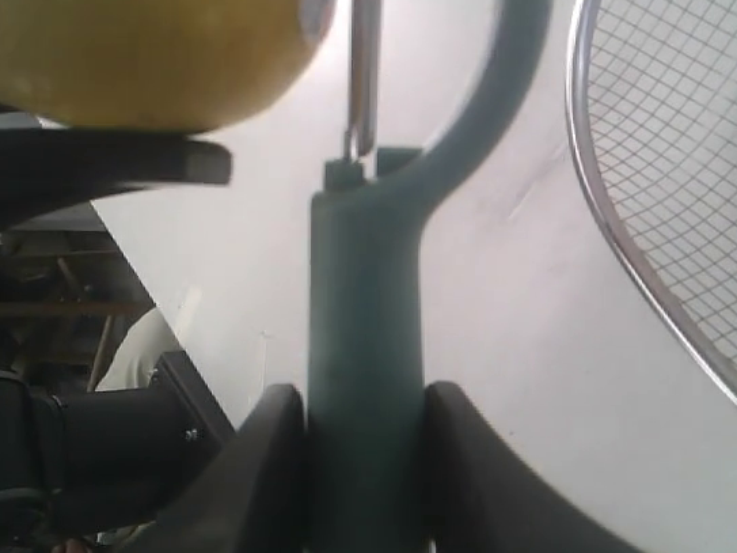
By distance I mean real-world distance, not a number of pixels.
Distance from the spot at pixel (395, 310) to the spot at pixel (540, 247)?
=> About 20.6 centimetres apart.
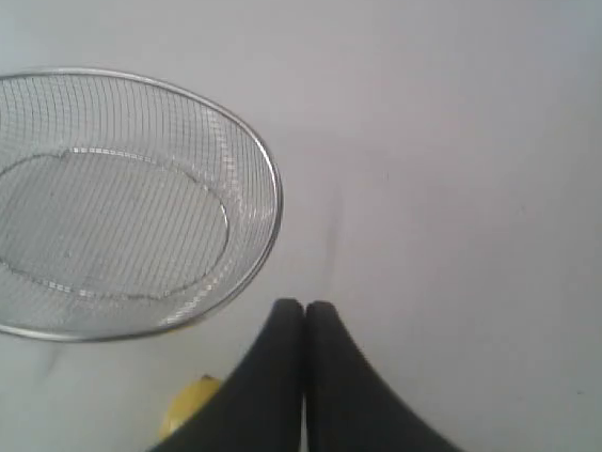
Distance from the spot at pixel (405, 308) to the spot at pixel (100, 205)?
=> About 26.3 centimetres apart.
